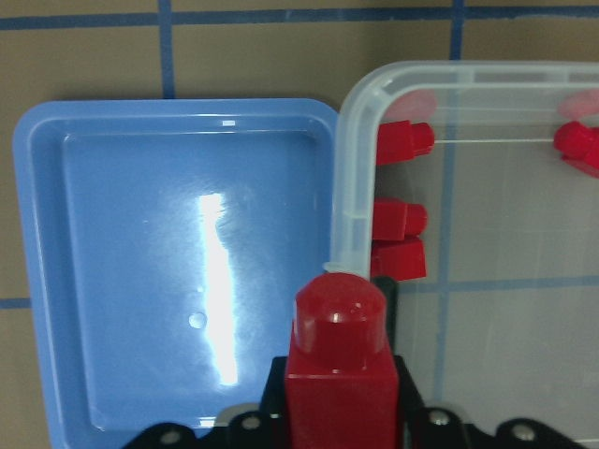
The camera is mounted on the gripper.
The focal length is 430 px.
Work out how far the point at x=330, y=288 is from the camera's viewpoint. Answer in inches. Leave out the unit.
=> 5.2
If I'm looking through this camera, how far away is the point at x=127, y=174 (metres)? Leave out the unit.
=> 0.373
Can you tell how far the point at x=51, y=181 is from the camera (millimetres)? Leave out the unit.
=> 364
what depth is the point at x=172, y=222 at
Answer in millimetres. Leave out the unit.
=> 383
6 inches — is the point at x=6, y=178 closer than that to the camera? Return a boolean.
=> false
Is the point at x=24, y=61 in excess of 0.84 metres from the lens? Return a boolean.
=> false
